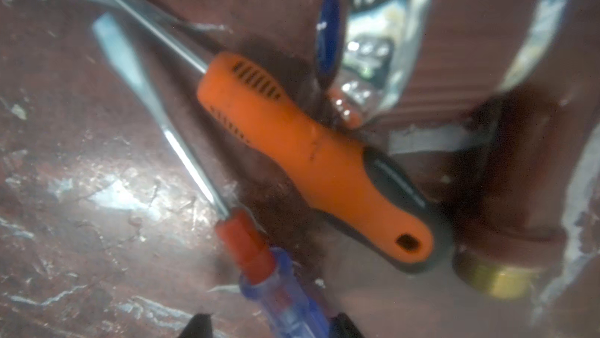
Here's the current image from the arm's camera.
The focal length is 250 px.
For a two-finger grasp, how wide is the orange handle at pixel (350, 182)? Tell me briefly. About 1.9 cm.
Estimate the physical length of the orange handle at pixel (350, 182) from the picture. Tell me briefly. Approximately 7.9 cm.
